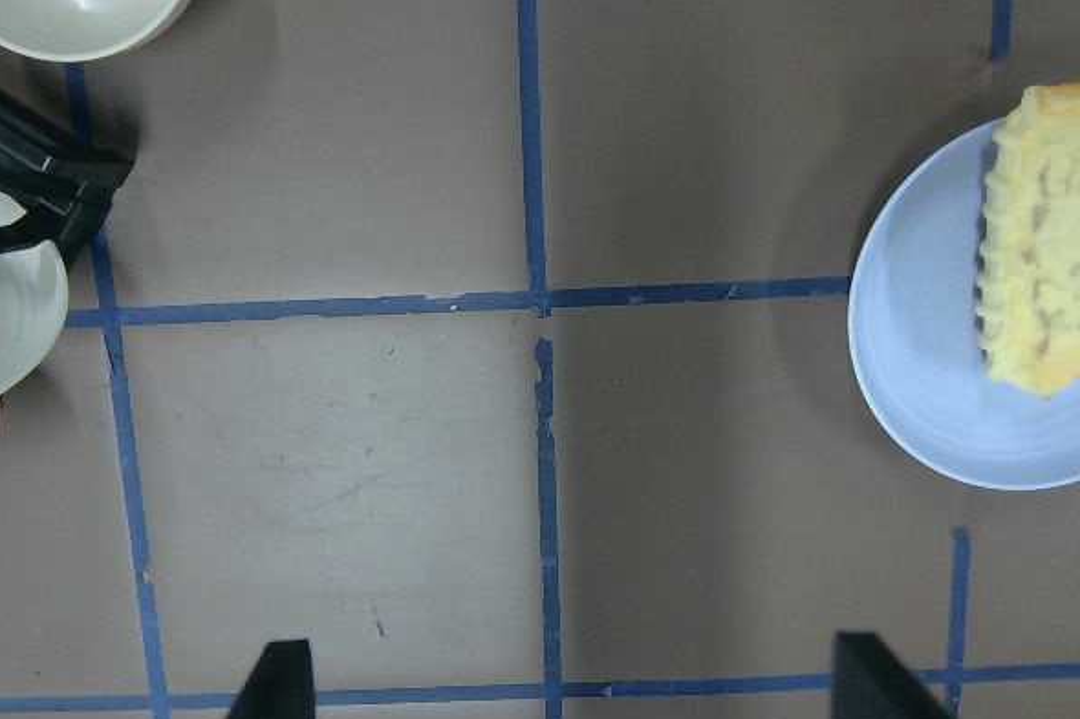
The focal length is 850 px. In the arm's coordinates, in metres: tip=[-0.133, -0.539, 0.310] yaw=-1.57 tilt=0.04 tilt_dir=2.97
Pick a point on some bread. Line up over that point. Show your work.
Bread: at (1035, 240)
Going straight down, the gripper lands at: (529, 368)
Gap right in the image ≈ 0.255 m
Gap up in the image ≈ 0.068 m
Image right, in the arm's axes = (cos(yaw), sin(yaw)) = (cos(-1.57), sin(-1.57)) = (0.001, -1.000)
Image up, in the arm's axes = (-sin(yaw), cos(yaw)) = (1.000, 0.001)
Move = gap right · image right + gap up · image up = 0.255 · (0.001, -1.000) + 0.068 · (1.000, 0.001) = (0.068, -0.255) m
New position = tip + move = (-0.133, -0.539) + (0.068, -0.255) = (-0.065, -0.794) m
Length of the move = √(0.068² + (-0.255)²) = 0.264 m
Lined up before the move (within 0.02 m)? 0.264 ≥ 0.02, so no
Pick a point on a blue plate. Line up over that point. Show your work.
Blue plate: at (916, 341)
Going straight down, the gripper lands at: (529, 368)
Gap right in the image ≈ 0.212 m
Gap up in the image ≈ 0.013 m
Image right, in the arm's axes = (cos(yaw), sin(yaw)) = (cos(-1.57), sin(-1.57)) = (0.001, -1.000)
Image up, in the arm's axes = (-sin(yaw), cos(yaw)) = (1.000, 0.001)
Move = gap right · image right + gap up · image up = 0.212 · (0.001, -1.000) + 0.013 · (1.000, 0.001) = (0.013, -0.212) m
New position = tip + move = (-0.133, -0.539) + (0.013, -0.212) = (-0.120, -0.751) m
Length of the move = √(0.013² + (-0.212)²) = 0.212 m
Lined up before the move (within 0.02 m)? 0.212 ≥ 0.02, so no
